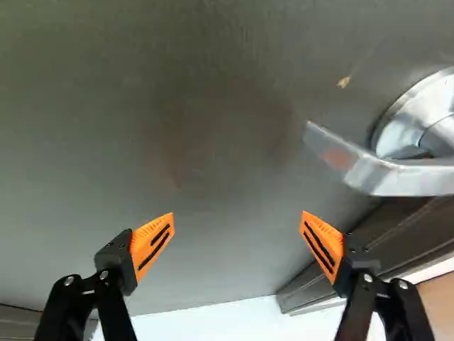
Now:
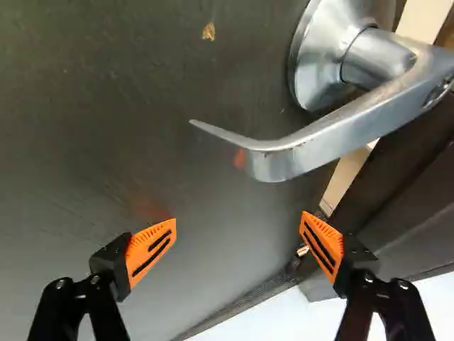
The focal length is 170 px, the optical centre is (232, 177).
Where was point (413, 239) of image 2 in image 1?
[390, 237]
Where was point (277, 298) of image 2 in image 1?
[253, 300]
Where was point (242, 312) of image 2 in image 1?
[217, 303]
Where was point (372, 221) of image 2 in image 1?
[362, 223]
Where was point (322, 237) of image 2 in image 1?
on the gripper
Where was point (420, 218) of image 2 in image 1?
[398, 219]
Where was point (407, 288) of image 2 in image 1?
on the gripper
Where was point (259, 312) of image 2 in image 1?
[233, 308]
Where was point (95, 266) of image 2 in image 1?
on the gripper
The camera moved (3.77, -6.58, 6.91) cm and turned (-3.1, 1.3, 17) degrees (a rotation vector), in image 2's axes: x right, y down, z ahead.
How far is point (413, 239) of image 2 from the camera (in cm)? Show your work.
Match in image 1: (390, 237)
Lens distortion: too large to triangulate
Depth ≈ 18.8 cm
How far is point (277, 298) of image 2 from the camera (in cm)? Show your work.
Match in image 1: (253, 300)
Lens distortion: small
Corrected for the turn = (253, 300) rotated by (3.1, -1.3, -17) degrees = (281, 276)
Parallax in y = 276 - 298 = -22 px
Pixels from centre = 276 - 177 = 99 px
Depth = (focal length × move down - pixels from centre × move ahead) / parallax = (170 × (-6.58) - 99 × 6.91) / (-22) = (-1118.6 - 684.09) / (-22) = -1802.69 / (-22) = 81.9 cm
